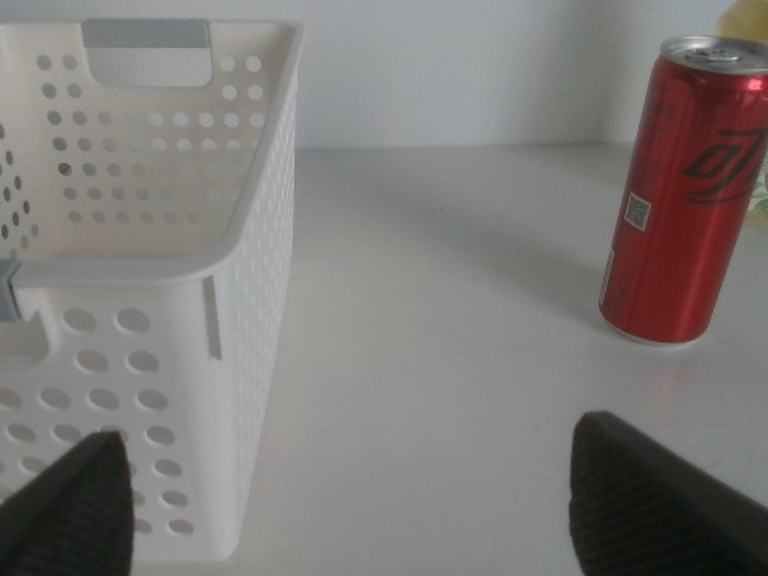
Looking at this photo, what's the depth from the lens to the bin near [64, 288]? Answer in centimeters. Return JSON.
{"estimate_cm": 18.5}

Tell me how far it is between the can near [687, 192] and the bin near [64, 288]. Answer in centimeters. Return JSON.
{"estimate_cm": 27.3}

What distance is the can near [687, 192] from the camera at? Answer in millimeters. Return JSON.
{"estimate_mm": 329}

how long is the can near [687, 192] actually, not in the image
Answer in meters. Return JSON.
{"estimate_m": 0.149}

